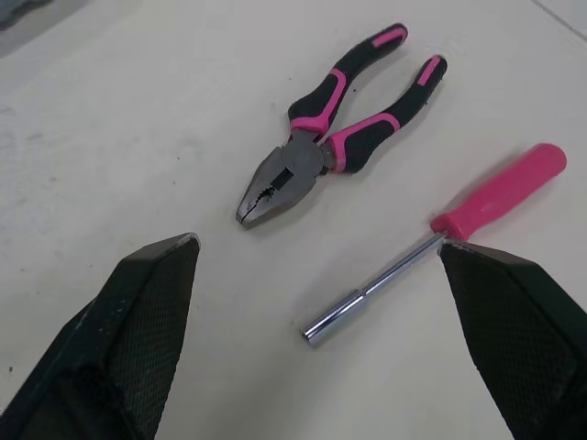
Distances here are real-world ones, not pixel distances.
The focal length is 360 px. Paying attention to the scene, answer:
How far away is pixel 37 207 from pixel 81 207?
18 millimetres

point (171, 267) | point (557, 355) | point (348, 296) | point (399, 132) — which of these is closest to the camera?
point (557, 355)

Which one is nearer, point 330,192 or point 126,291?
point 126,291

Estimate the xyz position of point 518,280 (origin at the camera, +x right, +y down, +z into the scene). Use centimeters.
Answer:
(4.4, 1.1, 6.9)

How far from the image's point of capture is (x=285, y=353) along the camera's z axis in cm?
16.0

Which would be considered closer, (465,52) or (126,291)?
(126,291)

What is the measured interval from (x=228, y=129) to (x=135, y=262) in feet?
0.411

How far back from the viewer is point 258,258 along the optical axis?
0.169 metres

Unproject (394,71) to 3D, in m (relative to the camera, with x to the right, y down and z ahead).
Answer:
(0.060, -0.091, 0.212)

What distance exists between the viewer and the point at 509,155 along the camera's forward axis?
0.209m

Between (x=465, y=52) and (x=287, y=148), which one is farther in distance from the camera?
(x=465, y=52)

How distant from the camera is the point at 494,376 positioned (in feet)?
0.249

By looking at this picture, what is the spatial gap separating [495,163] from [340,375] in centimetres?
14.8

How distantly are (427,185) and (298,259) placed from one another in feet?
0.274

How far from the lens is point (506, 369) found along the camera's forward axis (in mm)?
72

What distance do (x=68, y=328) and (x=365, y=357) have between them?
0.440 ft

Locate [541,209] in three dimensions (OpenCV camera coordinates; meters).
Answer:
(0.142, -0.009, 0.203)

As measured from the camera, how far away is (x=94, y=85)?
0.586ft

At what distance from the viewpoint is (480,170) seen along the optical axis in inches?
8.01

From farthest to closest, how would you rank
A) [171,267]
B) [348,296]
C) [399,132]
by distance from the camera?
[399,132], [348,296], [171,267]

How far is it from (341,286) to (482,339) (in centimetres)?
9.4

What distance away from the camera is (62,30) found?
0.183 metres

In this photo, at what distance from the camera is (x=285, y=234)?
6.88 inches
